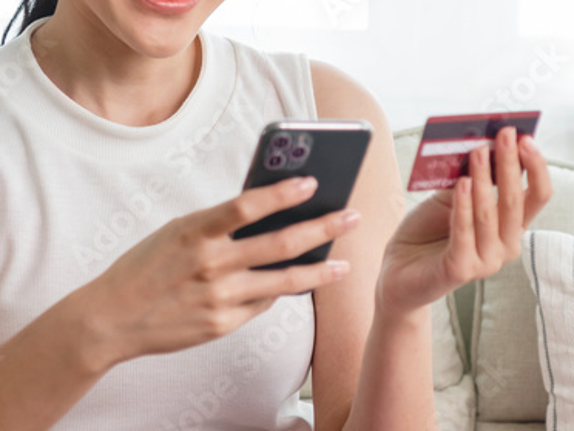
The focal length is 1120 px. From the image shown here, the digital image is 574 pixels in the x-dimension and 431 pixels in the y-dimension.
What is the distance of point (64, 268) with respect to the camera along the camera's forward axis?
3.53 ft

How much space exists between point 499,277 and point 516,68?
1.60 feet

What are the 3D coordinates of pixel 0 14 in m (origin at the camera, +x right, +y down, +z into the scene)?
(-0.49, -0.34, 1.88)

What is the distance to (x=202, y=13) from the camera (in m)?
1.07

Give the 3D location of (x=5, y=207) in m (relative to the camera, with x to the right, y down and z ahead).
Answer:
(-0.27, -0.01, 1.08)

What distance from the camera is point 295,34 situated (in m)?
1.87

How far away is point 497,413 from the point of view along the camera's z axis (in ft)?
4.82

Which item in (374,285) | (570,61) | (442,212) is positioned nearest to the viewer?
(442,212)

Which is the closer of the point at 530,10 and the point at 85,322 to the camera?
the point at 85,322

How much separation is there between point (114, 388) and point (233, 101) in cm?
32

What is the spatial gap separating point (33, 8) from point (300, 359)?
1.76 ft

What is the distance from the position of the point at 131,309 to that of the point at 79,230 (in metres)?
0.33

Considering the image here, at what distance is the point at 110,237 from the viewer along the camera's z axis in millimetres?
1092

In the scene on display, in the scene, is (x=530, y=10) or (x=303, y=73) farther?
(x=530, y=10)

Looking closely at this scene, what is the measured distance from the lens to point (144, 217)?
1.10 m

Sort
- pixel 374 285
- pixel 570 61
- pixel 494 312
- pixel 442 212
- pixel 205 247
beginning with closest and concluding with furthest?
pixel 205 247
pixel 442 212
pixel 374 285
pixel 494 312
pixel 570 61

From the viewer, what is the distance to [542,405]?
145 centimetres

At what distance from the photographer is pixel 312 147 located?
0.73m

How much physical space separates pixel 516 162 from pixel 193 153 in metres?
0.40

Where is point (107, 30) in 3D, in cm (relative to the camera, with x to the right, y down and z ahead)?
(-18, -19, 114)

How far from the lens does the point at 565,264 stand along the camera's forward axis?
52.0 inches

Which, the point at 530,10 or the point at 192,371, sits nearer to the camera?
the point at 192,371

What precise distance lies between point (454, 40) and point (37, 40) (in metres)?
0.85
